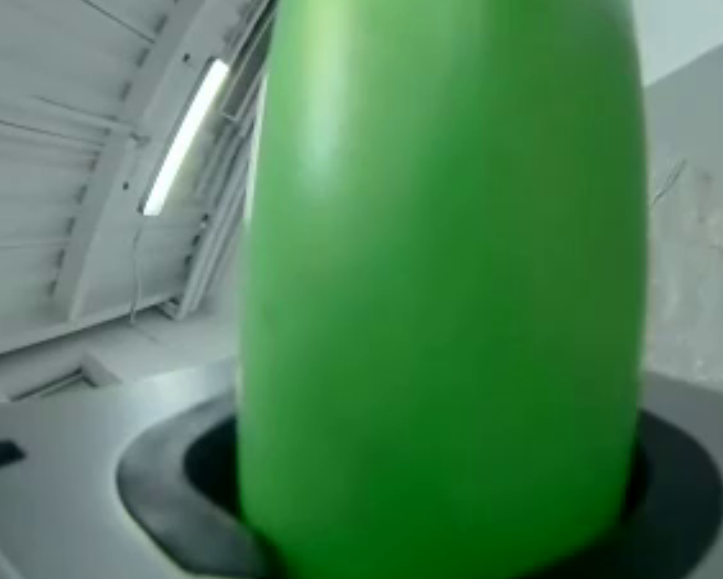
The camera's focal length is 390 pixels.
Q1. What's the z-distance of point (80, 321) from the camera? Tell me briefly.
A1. The distance between the lens and point (80, 321) is 269.6 centimeters.

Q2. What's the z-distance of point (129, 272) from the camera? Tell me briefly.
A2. The distance between the lens and point (129, 272) is 331.7 centimeters.

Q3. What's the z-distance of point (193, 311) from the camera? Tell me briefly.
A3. The distance between the lens and point (193, 311) is 412.8 centimeters.

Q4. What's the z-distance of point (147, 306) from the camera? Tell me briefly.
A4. The distance between the lens and point (147, 306) is 344.1 centimeters.

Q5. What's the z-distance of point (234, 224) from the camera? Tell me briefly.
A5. The distance between the lens and point (234, 224) is 397.7 centimeters.

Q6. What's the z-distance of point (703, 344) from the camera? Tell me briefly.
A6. The distance between the lens and point (703, 344) is 92.8 centimeters.

